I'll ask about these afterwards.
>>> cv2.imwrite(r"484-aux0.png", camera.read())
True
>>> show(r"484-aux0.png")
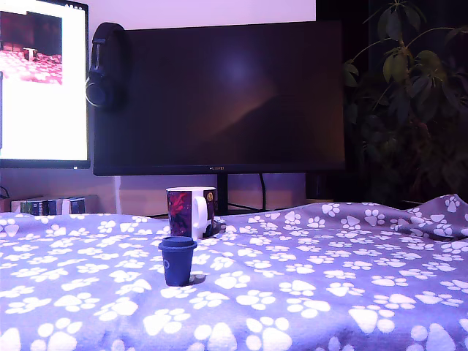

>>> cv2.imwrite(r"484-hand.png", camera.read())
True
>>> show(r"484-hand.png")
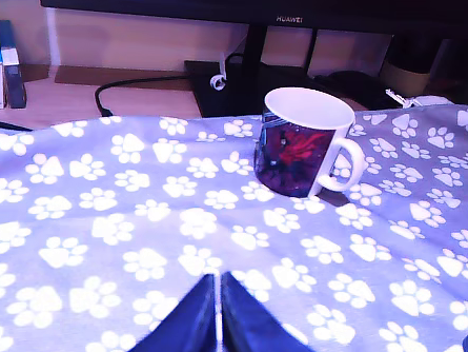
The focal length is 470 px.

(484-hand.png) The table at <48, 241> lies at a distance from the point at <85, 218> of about 39 mm.
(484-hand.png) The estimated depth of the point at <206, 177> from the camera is 464 mm.
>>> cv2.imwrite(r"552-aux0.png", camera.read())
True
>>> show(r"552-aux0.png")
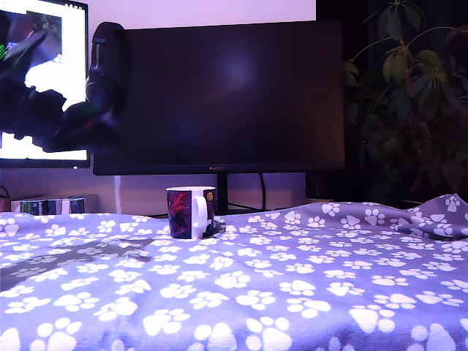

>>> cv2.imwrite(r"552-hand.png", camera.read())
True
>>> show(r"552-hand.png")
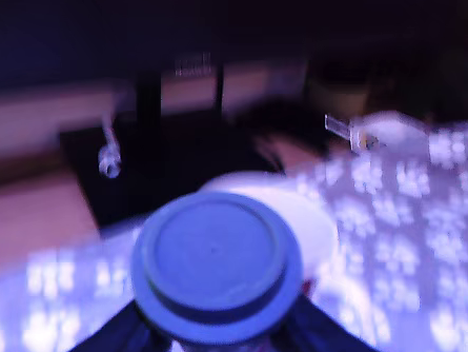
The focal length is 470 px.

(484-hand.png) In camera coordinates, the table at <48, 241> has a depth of 347 mm.
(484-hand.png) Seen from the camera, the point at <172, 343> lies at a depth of 88 mm.
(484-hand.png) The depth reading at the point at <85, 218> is 378 mm.
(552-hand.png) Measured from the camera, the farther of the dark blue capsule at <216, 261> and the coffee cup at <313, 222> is the coffee cup.
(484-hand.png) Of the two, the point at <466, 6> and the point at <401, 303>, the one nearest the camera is the point at <401, 303>.
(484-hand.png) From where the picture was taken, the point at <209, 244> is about 385 mm away.
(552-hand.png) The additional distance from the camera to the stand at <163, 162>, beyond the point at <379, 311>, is 119 mm.
